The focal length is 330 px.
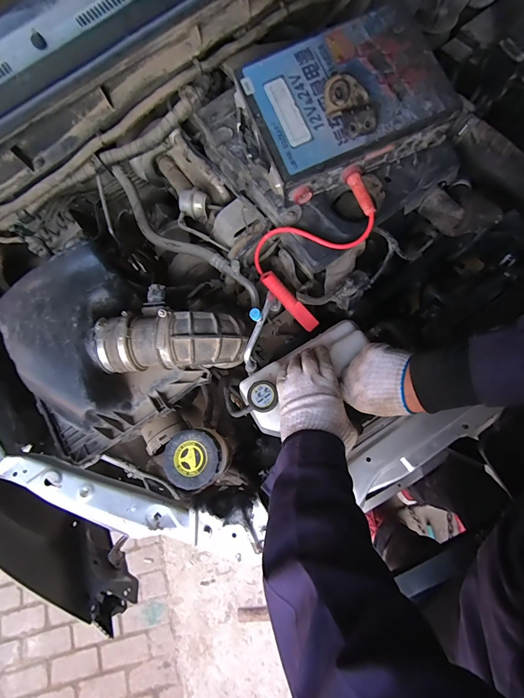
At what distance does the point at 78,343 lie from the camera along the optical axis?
0.501 metres

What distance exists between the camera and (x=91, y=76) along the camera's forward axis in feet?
1.690

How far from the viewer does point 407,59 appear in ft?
1.658

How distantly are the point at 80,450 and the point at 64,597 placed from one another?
0.249 meters

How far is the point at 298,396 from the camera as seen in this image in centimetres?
49.1

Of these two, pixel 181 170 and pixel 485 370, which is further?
pixel 181 170

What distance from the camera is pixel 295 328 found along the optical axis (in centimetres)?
66.2

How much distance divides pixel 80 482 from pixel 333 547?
39.4cm

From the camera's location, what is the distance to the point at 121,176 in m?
0.707

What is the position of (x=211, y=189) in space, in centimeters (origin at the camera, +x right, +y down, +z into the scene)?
(-10.4, -33.1, 68.7)

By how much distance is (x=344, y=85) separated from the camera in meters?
0.485

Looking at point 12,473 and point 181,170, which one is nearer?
point 12,473

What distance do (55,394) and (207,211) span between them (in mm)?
432

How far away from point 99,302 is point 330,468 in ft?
1.412

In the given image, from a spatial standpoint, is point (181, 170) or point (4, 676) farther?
point (4, 676)

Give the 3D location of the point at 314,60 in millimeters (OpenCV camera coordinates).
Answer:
(83, -455, 524)

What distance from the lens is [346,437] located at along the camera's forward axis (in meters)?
0.460

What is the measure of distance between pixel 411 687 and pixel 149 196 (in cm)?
101.9

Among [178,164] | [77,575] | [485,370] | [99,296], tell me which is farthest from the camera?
[178,164]

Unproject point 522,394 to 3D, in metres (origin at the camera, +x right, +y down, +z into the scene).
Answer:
(0.285, 0.050, 0.362)

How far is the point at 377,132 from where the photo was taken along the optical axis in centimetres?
49.7

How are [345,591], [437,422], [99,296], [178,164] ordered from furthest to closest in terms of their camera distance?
[178,164] → [99,296] → [437,422] → [345,591]

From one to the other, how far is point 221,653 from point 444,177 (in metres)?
1.717
